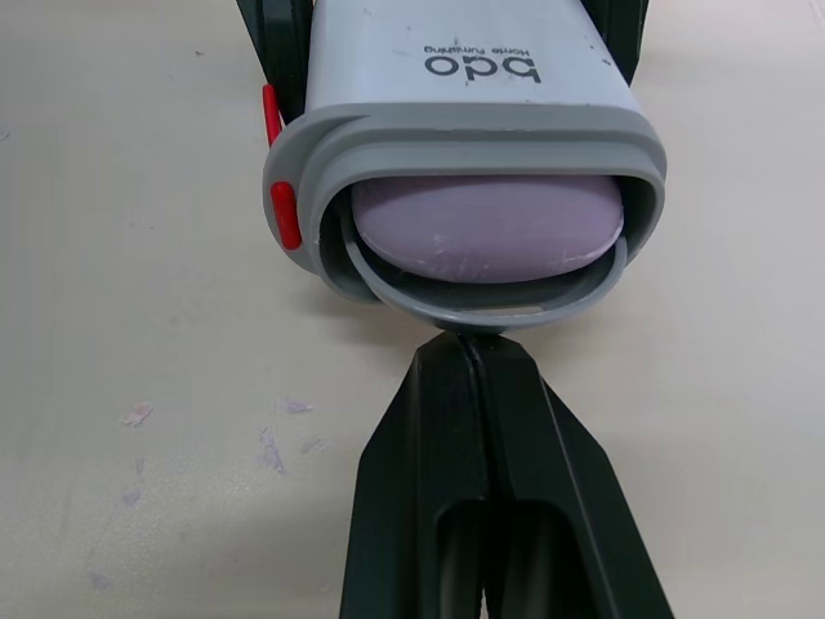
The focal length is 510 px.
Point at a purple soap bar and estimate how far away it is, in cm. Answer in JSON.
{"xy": [447, 228], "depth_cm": 8.4}
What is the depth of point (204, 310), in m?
0.119
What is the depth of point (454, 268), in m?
0.084
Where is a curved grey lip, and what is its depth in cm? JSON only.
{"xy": [447, 319], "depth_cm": 8.3}
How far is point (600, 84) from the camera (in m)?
0.093
